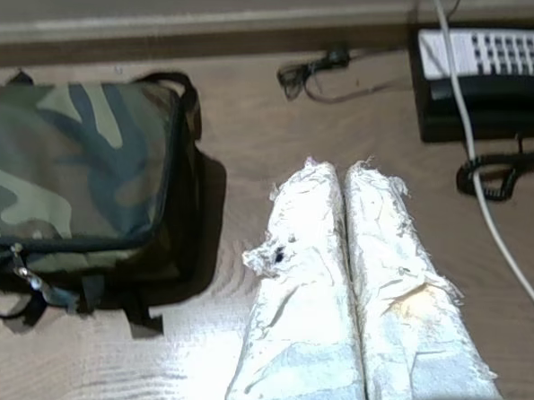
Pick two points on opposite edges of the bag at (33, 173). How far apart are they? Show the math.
True size ≈ 29.5 cm
Edges: (33, 84), (33, 323)
Apparent size = 323 − 84 = 239 px
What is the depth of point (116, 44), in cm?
84.0
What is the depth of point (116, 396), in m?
0.684
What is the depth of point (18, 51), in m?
0.850
